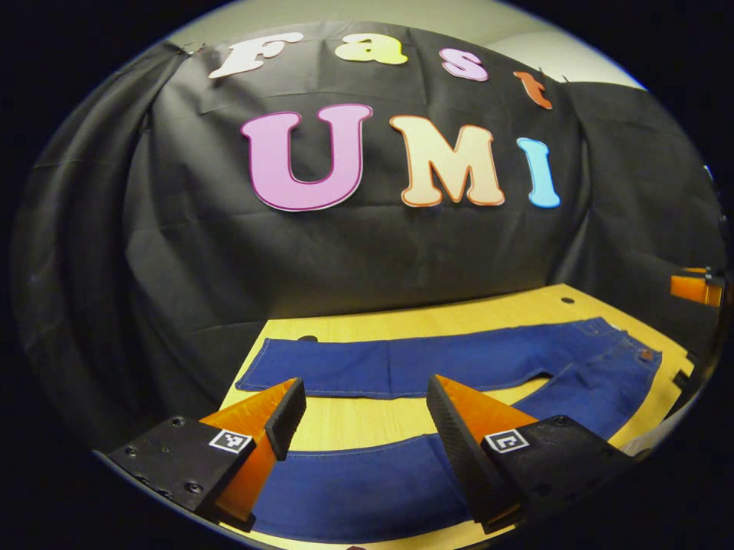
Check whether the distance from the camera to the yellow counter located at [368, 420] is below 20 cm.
nope
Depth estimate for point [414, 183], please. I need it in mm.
578 mm
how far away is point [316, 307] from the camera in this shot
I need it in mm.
680 mm
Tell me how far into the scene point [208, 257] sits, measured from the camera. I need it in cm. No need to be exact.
64 cm
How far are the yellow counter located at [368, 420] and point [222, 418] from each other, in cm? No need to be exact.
27 cm
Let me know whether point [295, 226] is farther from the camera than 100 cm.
nope
